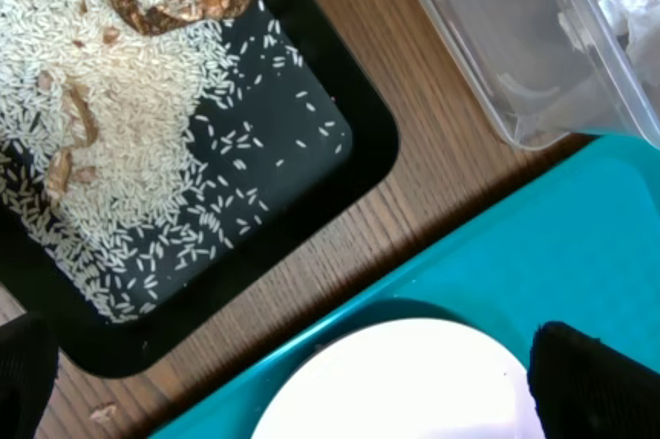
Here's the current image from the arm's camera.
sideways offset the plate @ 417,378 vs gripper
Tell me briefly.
My estimate is 0.07 m to the right.
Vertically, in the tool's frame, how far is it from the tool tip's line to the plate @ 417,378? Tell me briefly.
You need 0.17 m down.
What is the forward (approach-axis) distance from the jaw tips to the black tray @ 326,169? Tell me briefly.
Something like 0.18 m.
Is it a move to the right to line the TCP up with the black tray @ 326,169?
yes
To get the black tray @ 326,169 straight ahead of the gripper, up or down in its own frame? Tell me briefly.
It's down.
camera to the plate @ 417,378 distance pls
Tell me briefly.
It's roughly 0.29 m from the lens.
